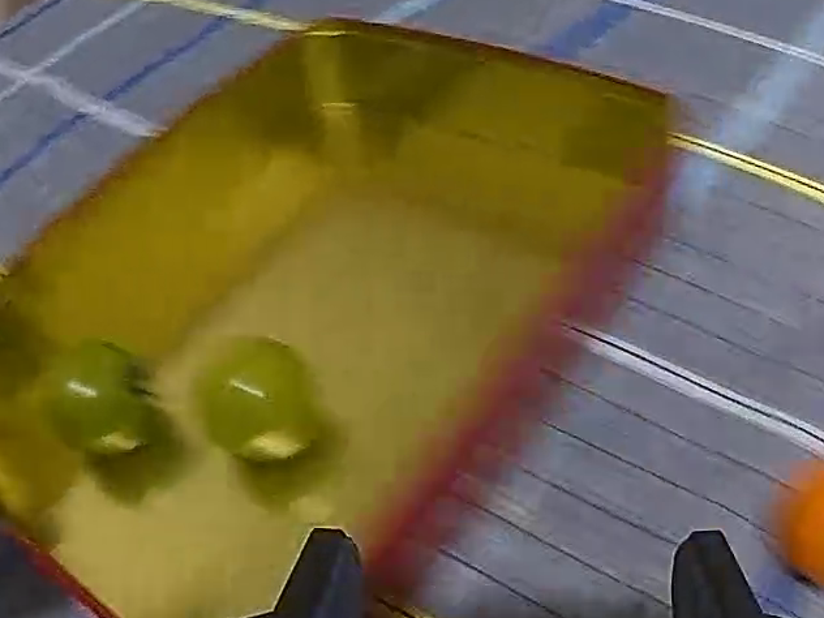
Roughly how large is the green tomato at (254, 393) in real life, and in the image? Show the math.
Real size ≈ 3.7 cm
Endpoints: (242, 338), (269, 463)
Apparent size = √((269 - 242)² + (463 - 338)²) = 128 px
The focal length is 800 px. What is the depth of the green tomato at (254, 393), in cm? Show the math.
Depth = focal length · real size / apparent size = 800 · 3.7 / 128 = 23.1 cm
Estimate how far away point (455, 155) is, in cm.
32.8
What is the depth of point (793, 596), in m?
0.201
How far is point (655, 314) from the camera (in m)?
0.269
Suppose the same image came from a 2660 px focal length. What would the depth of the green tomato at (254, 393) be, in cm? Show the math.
Depth = focal length · real size / apparent size = 2660 · 3.7 / 128 = 76.9 cm
